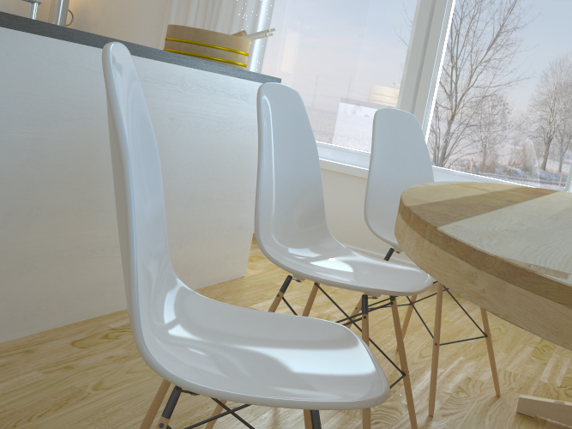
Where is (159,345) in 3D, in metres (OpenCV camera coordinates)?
(-0.19, 0.19, 1.16)

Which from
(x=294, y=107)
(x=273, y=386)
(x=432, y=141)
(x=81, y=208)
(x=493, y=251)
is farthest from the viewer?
(x=432, y=141)

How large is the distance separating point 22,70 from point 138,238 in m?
1.10

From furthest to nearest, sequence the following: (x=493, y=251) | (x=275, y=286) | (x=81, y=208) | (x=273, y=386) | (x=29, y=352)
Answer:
(x=275, y=286)
(x=81, y=208)
(x=29, y=352)
(x=273, y=386)
(x=493, y=251)

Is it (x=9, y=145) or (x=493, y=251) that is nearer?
(x=493, y=251)

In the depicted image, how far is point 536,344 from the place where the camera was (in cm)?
338

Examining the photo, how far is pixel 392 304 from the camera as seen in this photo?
202 cm

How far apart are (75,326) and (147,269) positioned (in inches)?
55.1

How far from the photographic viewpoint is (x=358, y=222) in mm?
4476

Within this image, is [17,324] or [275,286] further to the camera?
[275,286]

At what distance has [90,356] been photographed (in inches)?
91.4

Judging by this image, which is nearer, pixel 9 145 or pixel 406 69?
pixel 9 145

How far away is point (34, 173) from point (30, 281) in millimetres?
340

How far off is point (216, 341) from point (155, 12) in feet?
13.5

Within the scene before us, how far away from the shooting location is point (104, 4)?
519cm

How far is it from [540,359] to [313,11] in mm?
2522

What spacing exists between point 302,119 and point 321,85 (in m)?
2.58

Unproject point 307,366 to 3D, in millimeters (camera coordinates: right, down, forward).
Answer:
(35, 242, 1229)

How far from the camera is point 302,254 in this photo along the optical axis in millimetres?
2042

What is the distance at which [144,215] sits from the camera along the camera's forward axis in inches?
50.1

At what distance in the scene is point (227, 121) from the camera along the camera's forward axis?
10.4 feet

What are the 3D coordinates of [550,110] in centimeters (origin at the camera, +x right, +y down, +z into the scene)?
(143, -56, 405)

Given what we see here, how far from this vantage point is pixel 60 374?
84.9 inches
